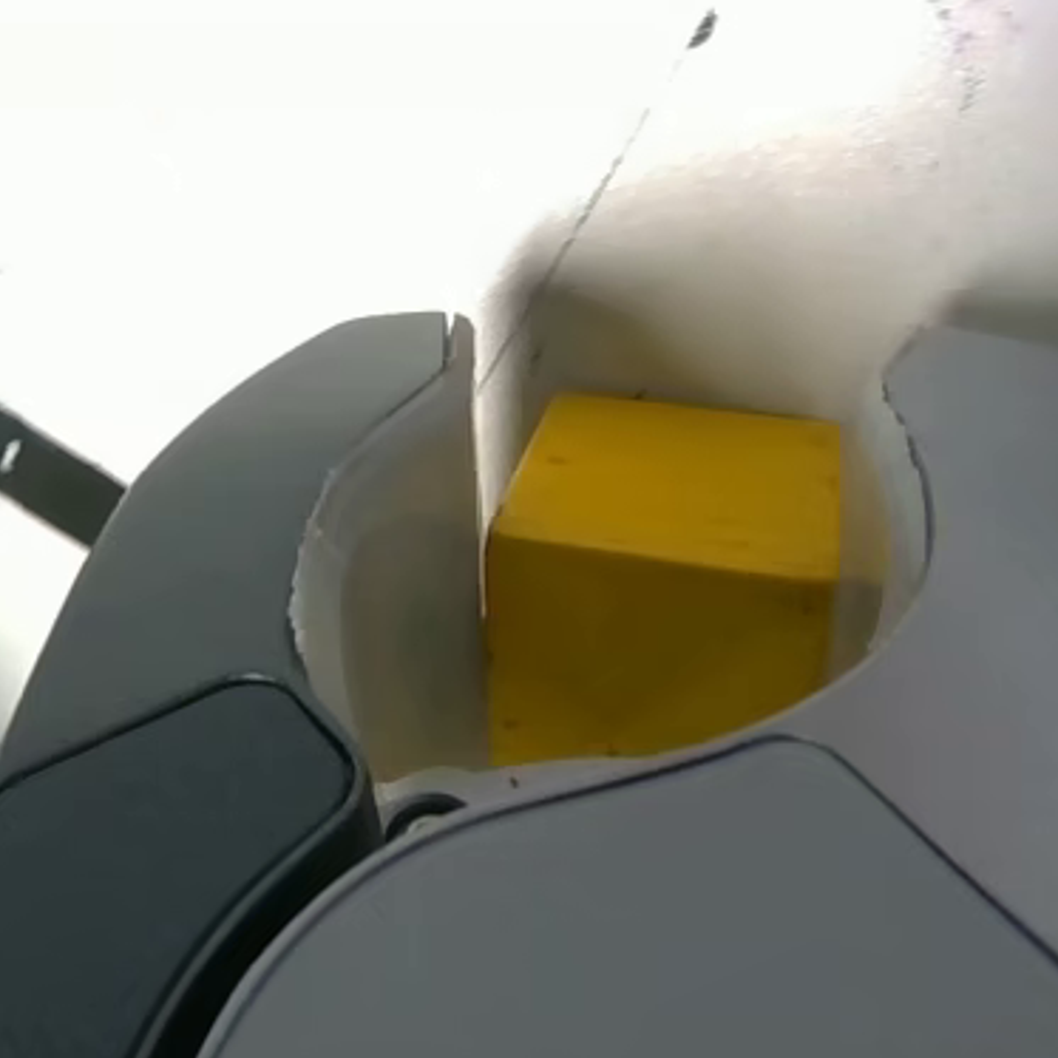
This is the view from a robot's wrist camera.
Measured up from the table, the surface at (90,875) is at 11 cm.
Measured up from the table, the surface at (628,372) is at 0 cm.
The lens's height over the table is 15 cm.
